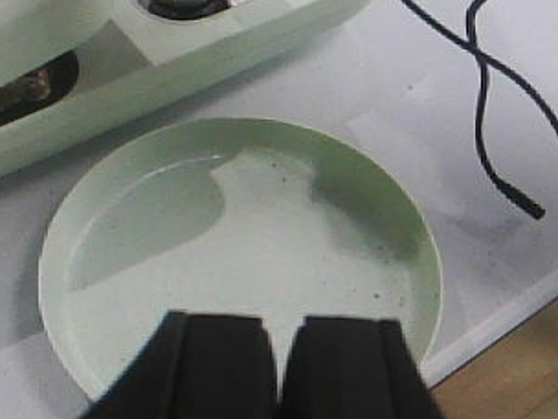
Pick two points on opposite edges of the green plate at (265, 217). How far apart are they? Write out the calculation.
Physical span ≈ 18.4 cm
Edges: (40, 270), (426, 226)
Span in pixels = sqrt((426 - 40)^2 + (270 - 226)^2) = 388 px
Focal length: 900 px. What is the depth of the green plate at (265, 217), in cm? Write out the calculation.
Distance = focal length * physical span / span in pixels = 900 * 18.4 / 388 = 42.7 cm
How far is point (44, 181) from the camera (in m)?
0.46
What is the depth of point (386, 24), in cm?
56.4
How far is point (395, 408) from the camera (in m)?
0.09
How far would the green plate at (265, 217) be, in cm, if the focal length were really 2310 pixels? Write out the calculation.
Distance = focal length * physical span / span in pixels = 2310 * 18.4 / 388 = 109.5 cm
